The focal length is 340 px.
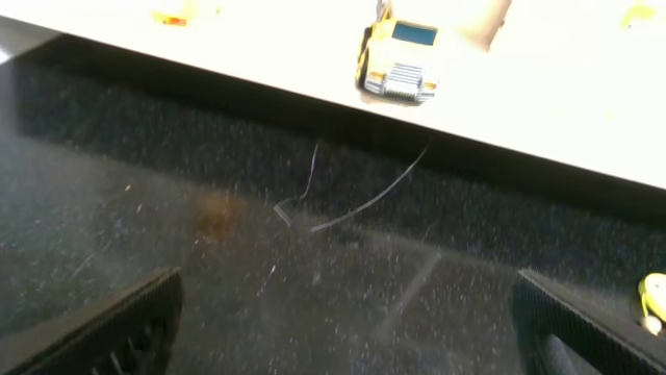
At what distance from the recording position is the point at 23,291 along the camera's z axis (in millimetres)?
215

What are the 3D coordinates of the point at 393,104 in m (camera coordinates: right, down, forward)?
(0.054, -0.067, 0.271)

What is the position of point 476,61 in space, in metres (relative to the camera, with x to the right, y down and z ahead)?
(0.160, -0.136, 0.360)

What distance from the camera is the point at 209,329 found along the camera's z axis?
0.218 meters

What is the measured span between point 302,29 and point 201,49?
0.110m

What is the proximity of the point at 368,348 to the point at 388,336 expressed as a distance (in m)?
0.017

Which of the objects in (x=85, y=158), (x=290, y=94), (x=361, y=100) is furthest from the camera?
(x=290, y=94)

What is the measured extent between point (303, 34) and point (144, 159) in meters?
0.195

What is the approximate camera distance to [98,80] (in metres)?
0.380

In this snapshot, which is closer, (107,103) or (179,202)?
(179,202)

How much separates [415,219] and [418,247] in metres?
0.031

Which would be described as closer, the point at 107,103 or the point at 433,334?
the point at 433,334

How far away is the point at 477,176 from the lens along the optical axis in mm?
372

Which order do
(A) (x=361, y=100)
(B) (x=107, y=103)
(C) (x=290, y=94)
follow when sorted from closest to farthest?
1. (A) (x=361, y=100)
2. (B) (x=107, y=103)
3. (C) (x=290, y=94)

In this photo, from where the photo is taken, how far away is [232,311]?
22.9 cm

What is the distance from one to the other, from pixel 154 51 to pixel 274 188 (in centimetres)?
15.3

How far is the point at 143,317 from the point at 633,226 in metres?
0.465

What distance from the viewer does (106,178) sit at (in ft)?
0.947

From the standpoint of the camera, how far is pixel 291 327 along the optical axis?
0.228 meters

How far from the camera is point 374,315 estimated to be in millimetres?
243

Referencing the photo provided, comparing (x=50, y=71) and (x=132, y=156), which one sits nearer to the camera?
(x=132, y=156)

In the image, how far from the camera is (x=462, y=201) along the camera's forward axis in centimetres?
34.2

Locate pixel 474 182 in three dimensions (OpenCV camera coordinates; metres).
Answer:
(0.159, -0.006, 0.364)
